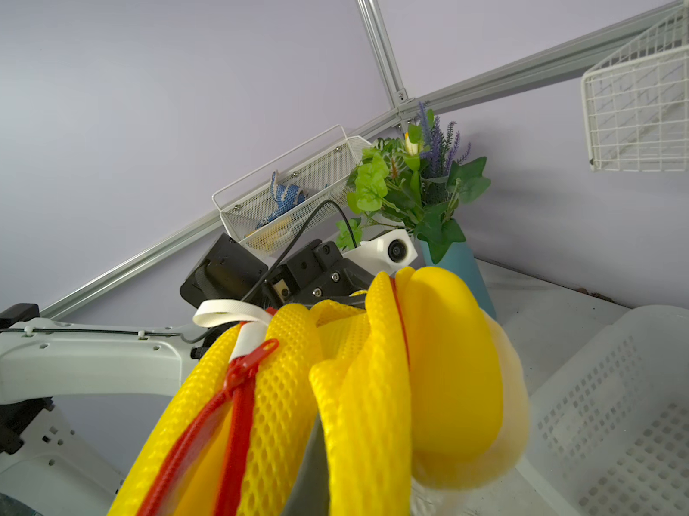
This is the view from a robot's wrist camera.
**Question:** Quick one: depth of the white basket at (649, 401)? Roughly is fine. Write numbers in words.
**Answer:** thirty-six centimetres

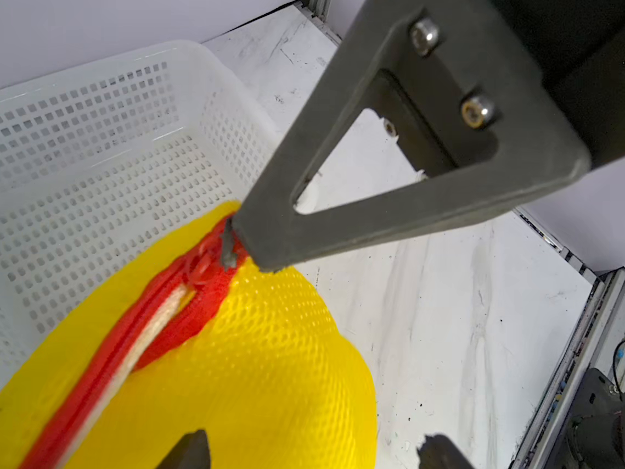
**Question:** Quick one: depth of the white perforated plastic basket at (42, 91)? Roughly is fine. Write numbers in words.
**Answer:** thirty-nine centimetres

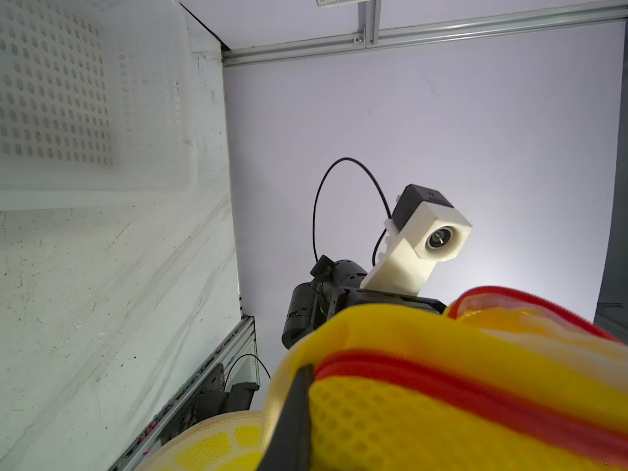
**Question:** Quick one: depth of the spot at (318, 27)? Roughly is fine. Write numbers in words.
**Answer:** sixty-three centimetres

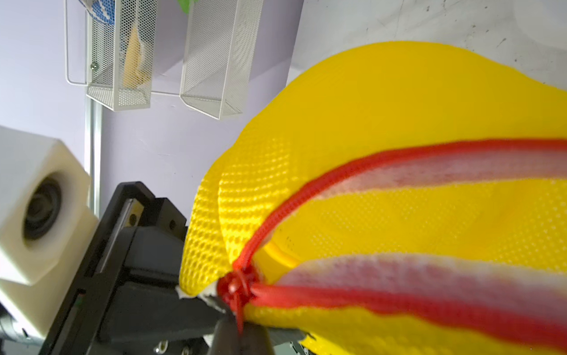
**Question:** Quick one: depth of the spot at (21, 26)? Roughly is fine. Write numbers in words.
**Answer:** forty-three centimetres

